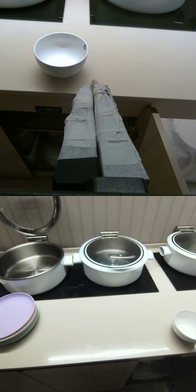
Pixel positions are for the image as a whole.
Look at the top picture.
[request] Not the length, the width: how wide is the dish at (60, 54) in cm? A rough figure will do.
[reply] 12 cm
